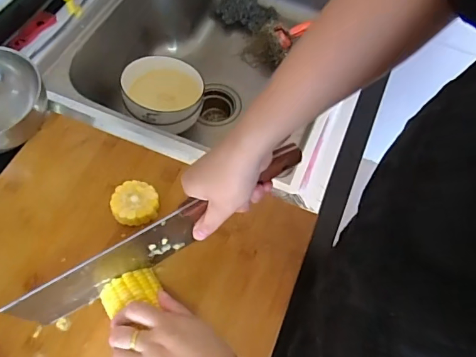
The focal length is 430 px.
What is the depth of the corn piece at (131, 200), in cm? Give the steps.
Edge pixels: (109, 203), (159, 203)
Real span ≈ 6.0 cm
Span in pixels = 159 - 109 = 50 px
Depth = focal length * real span / span in pixels = 430 * 6.0 / 50 = 51.6 cm
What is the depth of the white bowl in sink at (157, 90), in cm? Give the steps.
Edge pixels: (121, 94), (203, 94)
Real span ≈ 15.1 cm
Span in pixels = 203 - 121 = 82 px
Depth = focal length * real span / span in pixels = 430 * 15.1 / 82 = 79.2 cm
